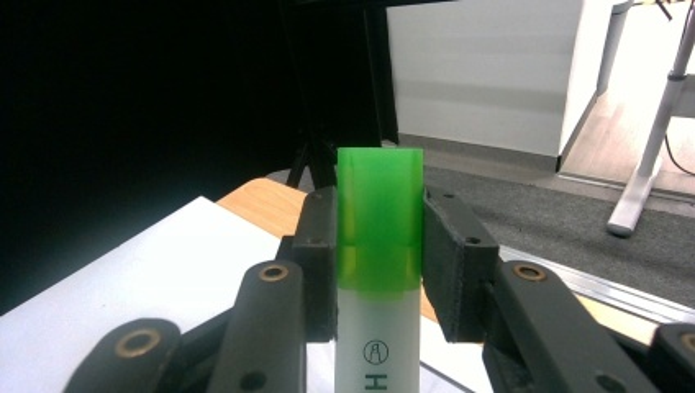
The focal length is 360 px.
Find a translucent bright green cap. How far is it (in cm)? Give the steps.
Location: (379, 172)
Endpoints: (380, 149), (380, 290)
Apparent size = 290 - 149 = 141 px
True size ≈ 3.6 cm
Depth = focal length × true size / apparent size = 360 × 3.6 / 141 = 9.2 cm
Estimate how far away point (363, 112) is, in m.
1.439
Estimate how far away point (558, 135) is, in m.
1.415
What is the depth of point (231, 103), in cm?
113.3
